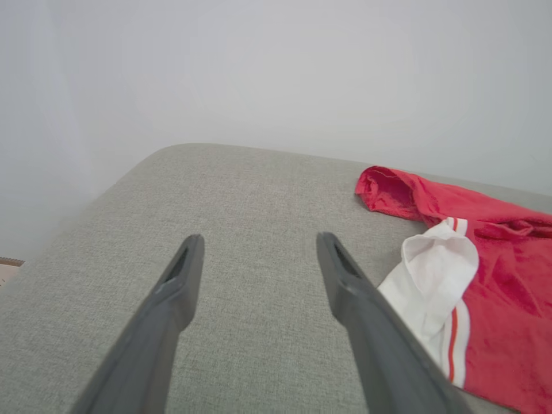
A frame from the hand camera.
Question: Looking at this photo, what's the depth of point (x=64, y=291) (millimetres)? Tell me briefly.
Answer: Point (x=64, y=291) has a depth from the camera of 229 mm.

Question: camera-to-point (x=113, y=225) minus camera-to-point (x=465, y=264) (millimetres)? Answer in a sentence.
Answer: Relative to the camera, point (x=113, y=225) is deeper than point (x=465, y=264) by 65 mm.

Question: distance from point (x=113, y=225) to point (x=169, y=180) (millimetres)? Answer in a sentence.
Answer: The segment joining point (x=113, y=225) and point (x=169, y=180) has a length of 99 mm.

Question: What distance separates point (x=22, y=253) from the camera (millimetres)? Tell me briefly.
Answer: The range from the camera to point (x=22, y=253) is 609 mm.

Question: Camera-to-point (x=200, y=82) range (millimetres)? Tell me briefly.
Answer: The camera sees point (x=200, y=82) at a depth of 591 mm.

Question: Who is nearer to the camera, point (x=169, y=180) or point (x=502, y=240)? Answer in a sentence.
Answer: When point (x=169, y=180) and point (x=502, y=240) are compared by distance to the camera, the closer is point (x=502, y=240).

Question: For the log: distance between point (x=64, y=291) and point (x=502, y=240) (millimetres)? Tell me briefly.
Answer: The 3D distance between point (x=64, y=291) and point (x=502, y=240) comes to 434 mm.

